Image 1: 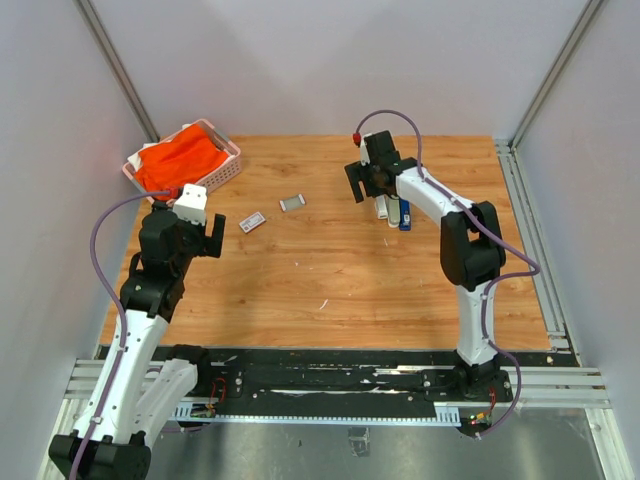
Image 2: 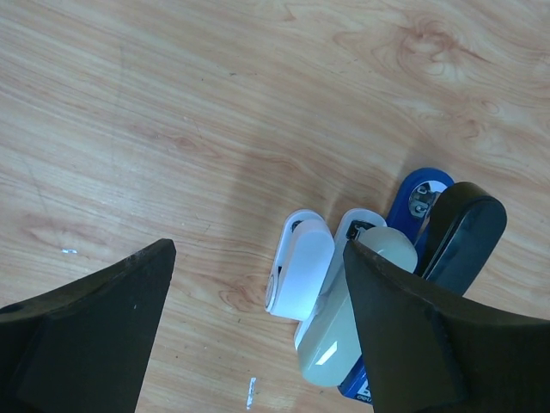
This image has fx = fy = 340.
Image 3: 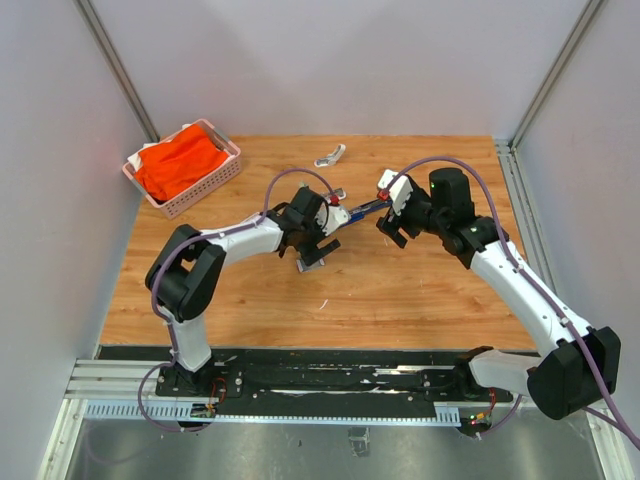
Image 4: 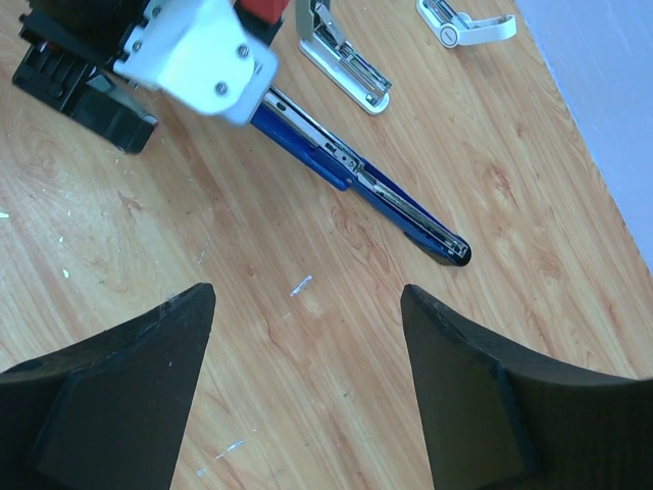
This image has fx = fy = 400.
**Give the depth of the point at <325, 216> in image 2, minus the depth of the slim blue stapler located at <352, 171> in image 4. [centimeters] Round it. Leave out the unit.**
-15

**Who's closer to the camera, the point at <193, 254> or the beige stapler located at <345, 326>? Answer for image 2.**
beige stapler located at <345, 326>

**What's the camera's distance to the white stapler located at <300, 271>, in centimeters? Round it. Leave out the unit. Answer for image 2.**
18

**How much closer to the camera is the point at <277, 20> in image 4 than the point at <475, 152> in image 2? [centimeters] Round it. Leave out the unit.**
3

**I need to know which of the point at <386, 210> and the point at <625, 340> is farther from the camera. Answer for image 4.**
point at <625, 340>

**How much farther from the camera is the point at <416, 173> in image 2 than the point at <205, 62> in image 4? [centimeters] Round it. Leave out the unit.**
4

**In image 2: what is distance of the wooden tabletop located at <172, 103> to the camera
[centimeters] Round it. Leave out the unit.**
20

